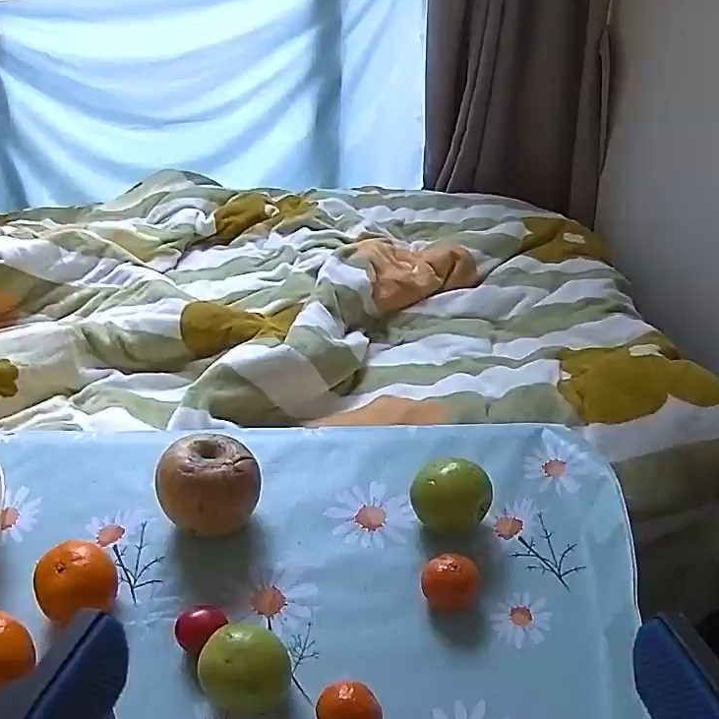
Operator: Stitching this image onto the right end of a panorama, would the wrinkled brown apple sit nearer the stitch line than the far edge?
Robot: yes
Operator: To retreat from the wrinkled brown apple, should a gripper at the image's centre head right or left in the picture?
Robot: right
